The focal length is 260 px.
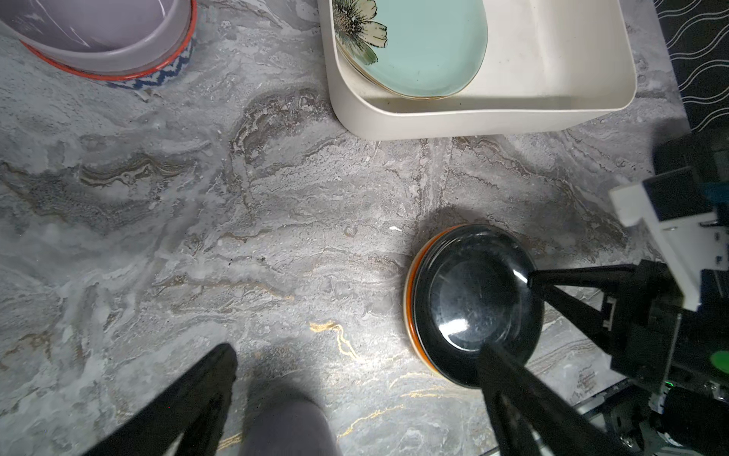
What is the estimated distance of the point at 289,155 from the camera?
0.264 metres

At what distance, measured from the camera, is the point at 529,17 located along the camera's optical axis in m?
0.380

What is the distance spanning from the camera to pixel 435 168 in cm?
30.7

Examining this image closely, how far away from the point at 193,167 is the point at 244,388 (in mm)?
194

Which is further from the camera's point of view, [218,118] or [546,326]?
[546,326]

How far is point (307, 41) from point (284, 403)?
13.57 inches

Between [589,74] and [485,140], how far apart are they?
0.562 feet

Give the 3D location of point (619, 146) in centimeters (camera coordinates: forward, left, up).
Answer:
(39.6, -40.5, 9.7)

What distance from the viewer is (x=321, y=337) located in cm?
25.0

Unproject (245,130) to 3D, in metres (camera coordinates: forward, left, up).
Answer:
(0.256, 0.113, 0.078)

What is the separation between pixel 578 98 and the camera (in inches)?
14.10

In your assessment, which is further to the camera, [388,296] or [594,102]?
[594,102]

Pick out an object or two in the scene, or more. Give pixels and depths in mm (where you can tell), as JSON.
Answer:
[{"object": "cream plastic bin", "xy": [434, 122], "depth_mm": 240}, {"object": "lilac bowl", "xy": [99, 35]}]

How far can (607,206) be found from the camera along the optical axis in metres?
0.373

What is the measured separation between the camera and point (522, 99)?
35.4 cm

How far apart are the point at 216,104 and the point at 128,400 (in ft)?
0.819

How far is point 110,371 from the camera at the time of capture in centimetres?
20.5

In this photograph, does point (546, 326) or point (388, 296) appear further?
point (546, 326)
